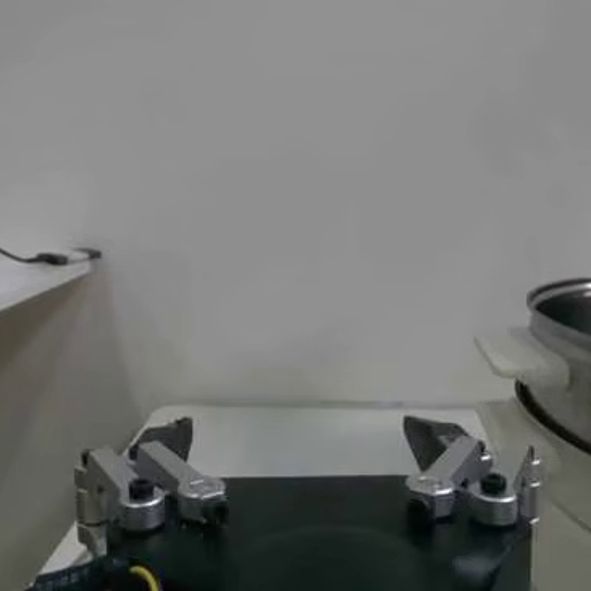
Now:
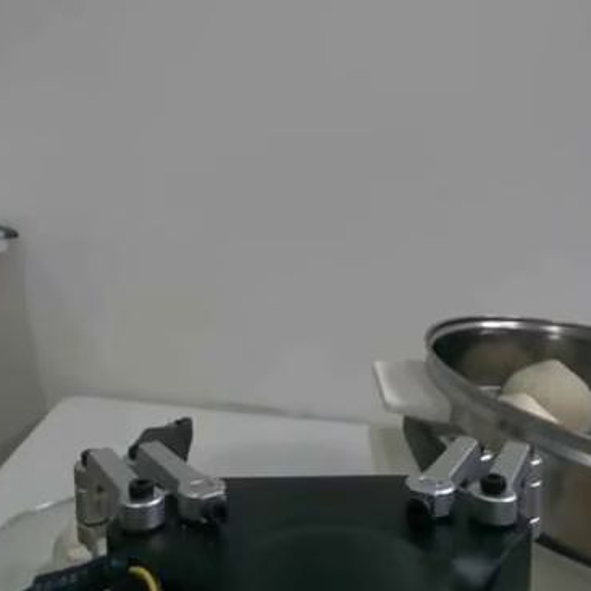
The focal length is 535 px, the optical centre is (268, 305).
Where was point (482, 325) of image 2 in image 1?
[585, 287]
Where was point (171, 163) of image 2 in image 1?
[241, 166]
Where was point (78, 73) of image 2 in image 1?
[145, 92]
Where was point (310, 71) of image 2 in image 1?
[369, 56]
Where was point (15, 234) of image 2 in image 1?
[98, 255]
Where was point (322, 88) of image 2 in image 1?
[382, 70]
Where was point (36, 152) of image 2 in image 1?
[113, 172]
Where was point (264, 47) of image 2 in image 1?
[320, 39]
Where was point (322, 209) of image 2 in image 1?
[394, 192]
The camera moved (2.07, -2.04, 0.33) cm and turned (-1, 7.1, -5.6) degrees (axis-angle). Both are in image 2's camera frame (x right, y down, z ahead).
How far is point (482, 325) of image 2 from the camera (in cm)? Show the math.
Match in image 1: (585, 287)
Lens distortion: small
With the camera's turn undone = (585, 287) rotated by (1, -7.1, 5.6) degrees = (502, 305)
Disparity in x = 502 - 482 = 20 px
Pixels from centre = 502 - 268 = 234 px
Depth = (focal length × move right - pixels from centre × move ahead) / disparity = (535 × 2.07 - 234 × 0.33) / 20 = (1107.45 - 77.22) / 20 = 1030.23 / 20 = 51.5 cm
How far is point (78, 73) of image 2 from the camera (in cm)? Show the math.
Match in image 1: (145, 92)
Lens distortion: small
With the camera's turn undone = (145, 92) rotated by (1, -7.1, 5.6) degrees = (95, 59)
Disparity in x = 95 - 78 = 17 px
Pixels from centre = 95 - 268 = -173 px
Depth = (focal length × move right - pixels from centre × move ahead) / disparity = (535 × 2.07 - (-173) × 0.33) / 17 = (1107.45 - (-57.09)) / 17 = 1164.54 / 17 = 68.5 cm
